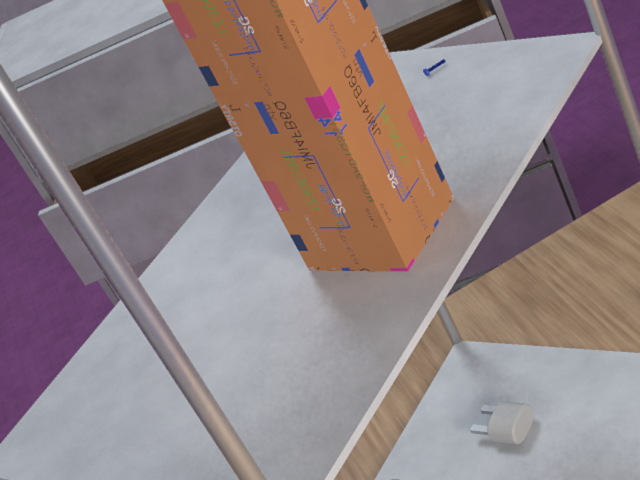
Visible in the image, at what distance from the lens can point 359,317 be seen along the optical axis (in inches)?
28.20

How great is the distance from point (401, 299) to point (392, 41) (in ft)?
5.04

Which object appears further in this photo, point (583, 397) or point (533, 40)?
point (583, 397)

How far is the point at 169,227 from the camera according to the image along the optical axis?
2.03 m

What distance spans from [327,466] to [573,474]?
1.332 ft

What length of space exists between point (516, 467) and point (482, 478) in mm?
29

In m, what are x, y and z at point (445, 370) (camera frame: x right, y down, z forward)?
(0.112, 0.117, 1.140)

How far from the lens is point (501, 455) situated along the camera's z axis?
3.376 feet

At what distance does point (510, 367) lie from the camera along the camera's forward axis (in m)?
1.11

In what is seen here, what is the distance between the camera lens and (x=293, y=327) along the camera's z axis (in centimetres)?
73.5

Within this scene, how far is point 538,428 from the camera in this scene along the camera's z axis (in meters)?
1.03

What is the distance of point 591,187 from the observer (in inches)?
102.37

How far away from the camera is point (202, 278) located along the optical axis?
82.0 cm

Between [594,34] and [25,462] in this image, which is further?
[594,34]

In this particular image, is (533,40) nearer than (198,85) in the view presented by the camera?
Yes

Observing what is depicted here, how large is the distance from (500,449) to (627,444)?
0.10 meters

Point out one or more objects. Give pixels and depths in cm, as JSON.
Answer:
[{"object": "plug", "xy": [506, 422], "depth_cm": 102.4}]

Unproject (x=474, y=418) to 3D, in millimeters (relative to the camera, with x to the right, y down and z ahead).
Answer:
(131, 151, 1076)
